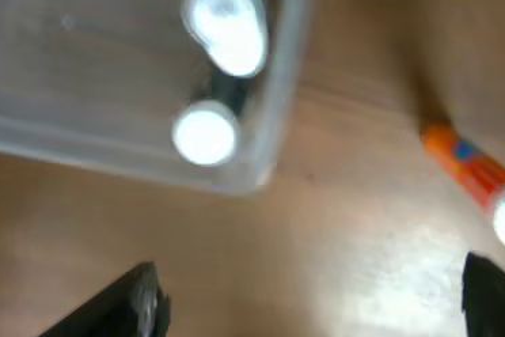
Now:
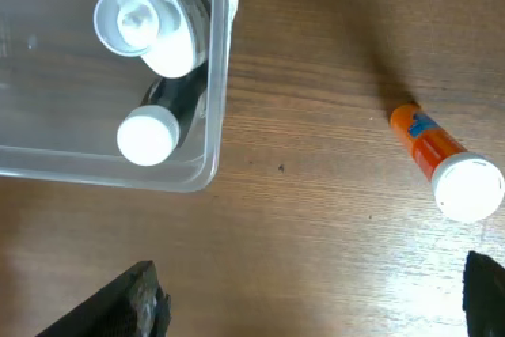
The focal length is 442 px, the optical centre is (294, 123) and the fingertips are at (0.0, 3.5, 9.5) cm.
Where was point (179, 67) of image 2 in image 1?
[247, 65]
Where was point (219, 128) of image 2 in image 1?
[277, 133]
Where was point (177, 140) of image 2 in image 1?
[236, 140]
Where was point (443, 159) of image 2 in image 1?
[498, 185]
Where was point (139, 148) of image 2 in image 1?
[198, 145]
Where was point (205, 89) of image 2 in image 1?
[263, 90]
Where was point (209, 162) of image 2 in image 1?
[261, 166]
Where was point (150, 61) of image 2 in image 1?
[216, 57]
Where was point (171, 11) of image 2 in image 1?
[249, 7]
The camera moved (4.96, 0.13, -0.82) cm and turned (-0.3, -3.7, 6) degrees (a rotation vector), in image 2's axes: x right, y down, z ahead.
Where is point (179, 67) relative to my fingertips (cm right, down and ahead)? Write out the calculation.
Same point in image 1: (247, 65)
Lens distortion: small
Corrected for the turn = (247, 65) rotated by (0.3, 3.7, -6) degrees = (270, 67)
Disparity in x = 270 − 179 = 91 px
Pixels from centre = 270 − 294 = -24 px
Depth = (focal length × move right − pixels from centre × move ahead) ÷ disparity = (442 × 4.96 − (-24) × (-0.82)) ÷ 91 = (2192.32 − 19.68) ÷ 91 = 2172.64 ÷ 91 = 23.9 cm
Right of the camera = (x − centre x) × depth ÷ focal length = (179 − 294) × 23.9 ÷ 442 = -6.2 cm
Down from the camera = (y − centre y) × depth ÷ focal length = (67 − 123) × 23.9 ÷ 442 = -3.0 cm
Offset = (right, down, depth) − fingertips = (-6.2, -3.0, 23.9) − (0.0, 3.5, 9.5) = (-6.2, -6.5, 14.4) cm
Is that point where the fingertips would close? no
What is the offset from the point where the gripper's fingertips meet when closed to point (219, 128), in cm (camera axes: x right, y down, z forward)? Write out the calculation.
Same point in image 1: (277, 133)
Lens distortion: small
Corrected for the turn = (277, 133) rotated by (0.3, 3.7, -6) degrees = (307, 131)
Disparity in x = 307 − 219 = 88 px
Pixels from centre = 307 − 294 = 13 px
Depth = (focal length × move right − pixels from centre × move ahead) ÷ disparity = (442 × 4.96 − 13 × (-0.82)) ÷ 88 = (2192.32 − (-10.66)) ÷ 88 = 2202.98 ÷ 88 = 25.0 cm
Right of the camera = (x − centre x) × depth ÷ focal length = (219 − 294) × 25.0 ÷ 442 = -4.2 cm
Down from the camera = (y − centre y) × depth ÷ focal length = (128 − 123) × 25.0 ÷ 442 = 0.3 cm
Offset = (right, down, depth) − fingertips = (-4.2, 0.3, 25.0) − (0.0, 3.5, 9.5) = (-4.2, -3.2, 15.5) cm
Is that point where the fingertips would close? no
